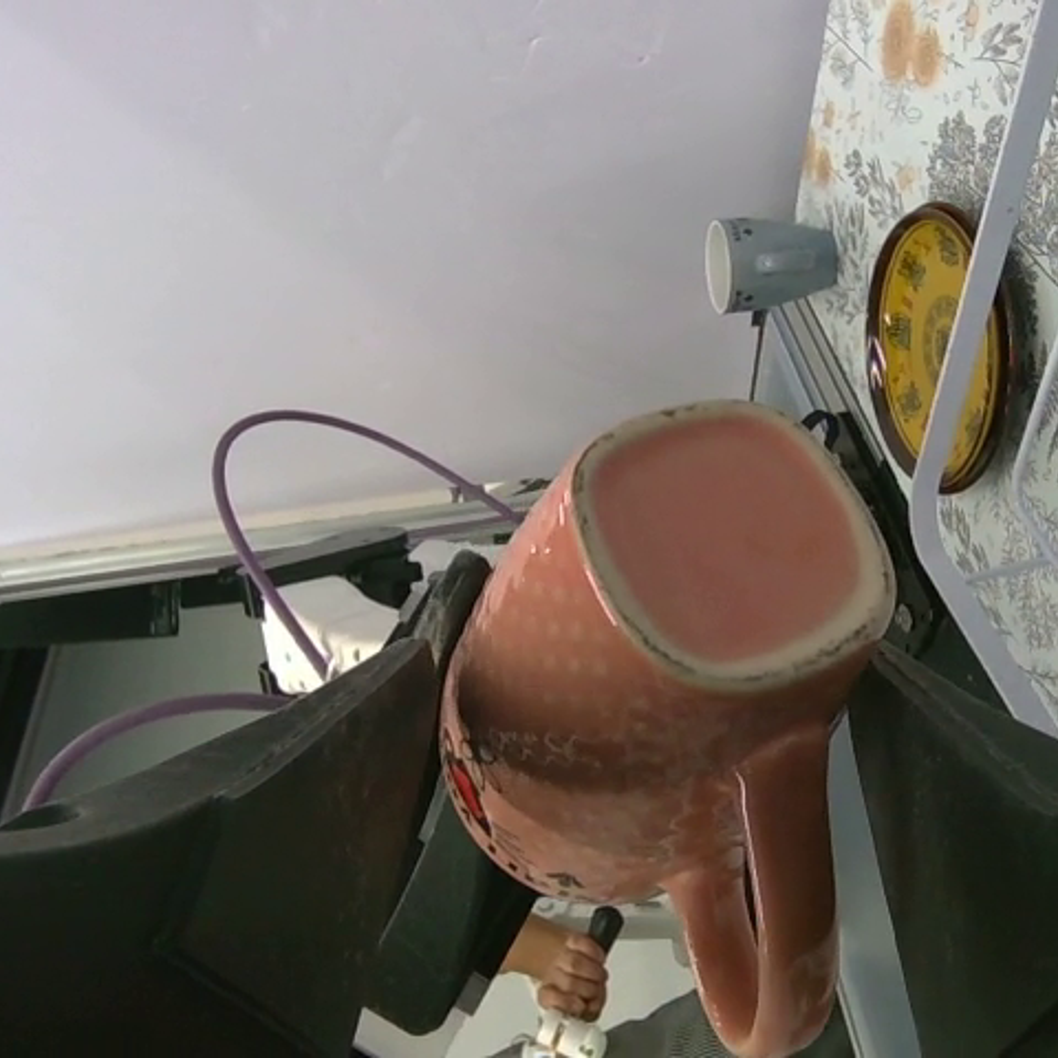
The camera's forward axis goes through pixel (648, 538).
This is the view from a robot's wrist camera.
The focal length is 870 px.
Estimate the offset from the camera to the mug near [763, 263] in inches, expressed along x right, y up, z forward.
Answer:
(3.3, 7.9, 24.8)
